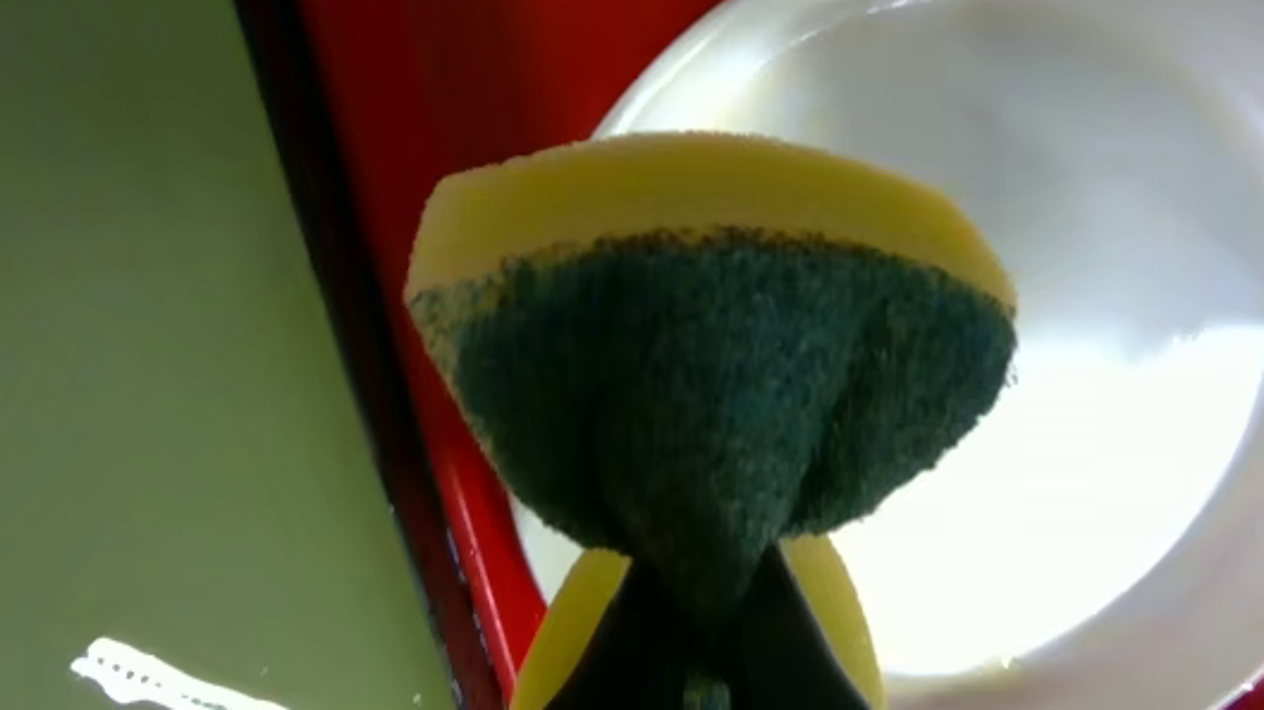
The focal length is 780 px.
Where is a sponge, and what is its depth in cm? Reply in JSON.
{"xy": [710, 304], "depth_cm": 6.7}
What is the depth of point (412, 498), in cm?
15.7
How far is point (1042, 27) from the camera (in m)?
0.15
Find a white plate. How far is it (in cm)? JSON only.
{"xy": [1045, 53], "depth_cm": 15.4}
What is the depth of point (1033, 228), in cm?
16.2
